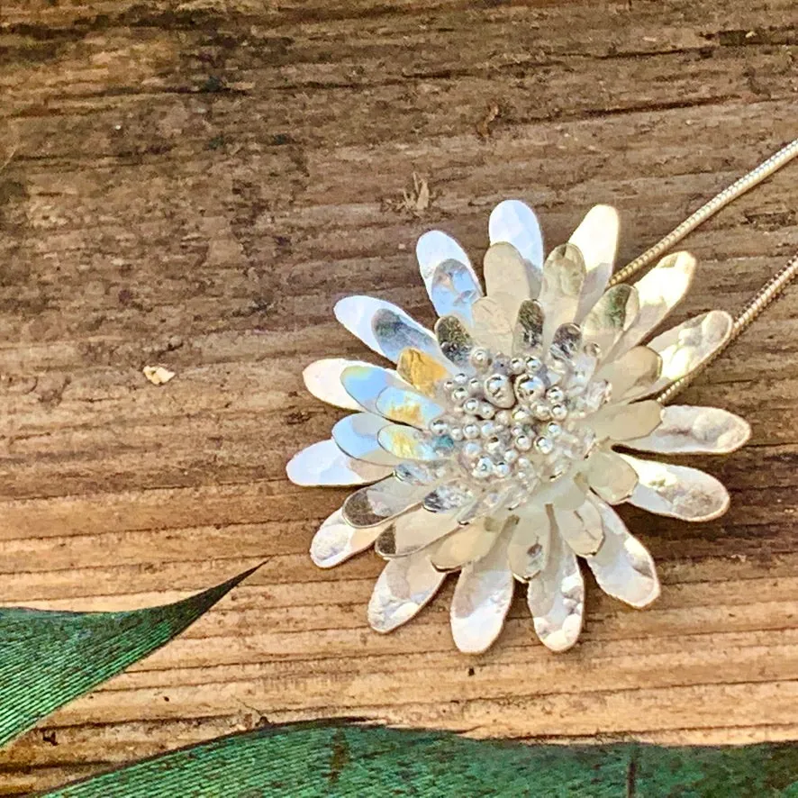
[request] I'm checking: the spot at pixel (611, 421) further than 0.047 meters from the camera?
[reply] yes
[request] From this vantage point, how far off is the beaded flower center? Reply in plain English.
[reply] Its depth is about 0.103 meters.
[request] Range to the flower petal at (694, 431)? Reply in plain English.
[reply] The depth is 0.105 meters.
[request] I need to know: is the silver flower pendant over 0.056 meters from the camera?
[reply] yes
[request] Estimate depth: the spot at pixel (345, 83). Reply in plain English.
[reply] It's roughly 0.117 meters from the lens.
